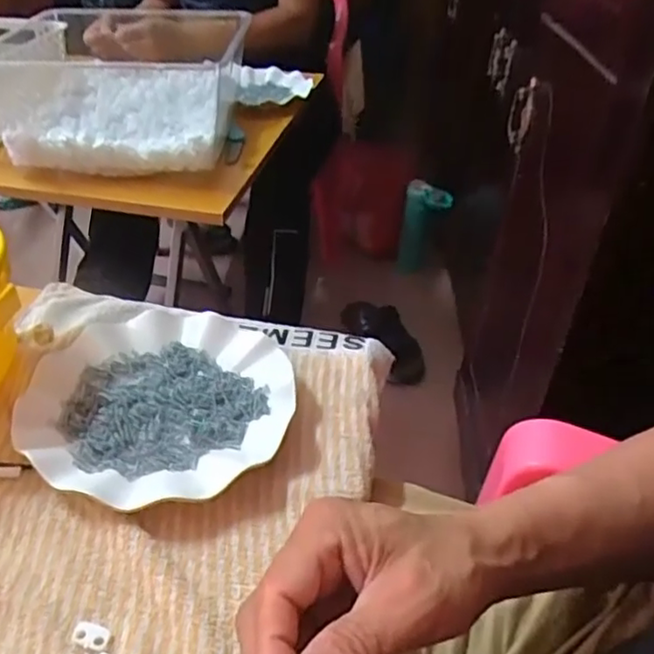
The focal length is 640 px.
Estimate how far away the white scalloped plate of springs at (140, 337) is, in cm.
44.5
